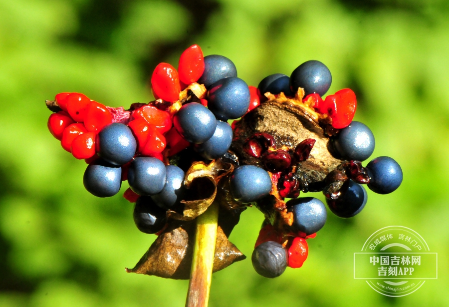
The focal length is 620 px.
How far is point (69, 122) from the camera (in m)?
0.111
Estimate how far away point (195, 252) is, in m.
0.116
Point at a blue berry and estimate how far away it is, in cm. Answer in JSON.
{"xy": [171, 189], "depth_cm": 11.1}
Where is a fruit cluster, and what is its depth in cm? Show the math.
Position in the image: (214, 140)
Endpoints: (49, 125), (401, 172)
Size in the image = sqrt((401 - 49)**2 + (172 - 125)**2) = 355 px
Physical size ~ 6.4 cm
Distance from the camera = focal length * physical size / size in the image = 620 * 6.4 / 355 = 11.2 cm
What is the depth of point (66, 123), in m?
0.111
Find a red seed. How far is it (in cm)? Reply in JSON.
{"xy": [191, 65], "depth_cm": 11.3}
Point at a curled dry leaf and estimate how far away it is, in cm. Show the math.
Position in the image: (181, 253)
Endpoints: (125, 269), (234, 245)
Size in the image = sqrt((234 - 125)**2 + (269 - 245)**2) = 112 px
Physical size ~ 2.1 cm
Distance from the camera = focal length * physical size / size in the image = 620 * 2.1 / 112 = 11.6 cm
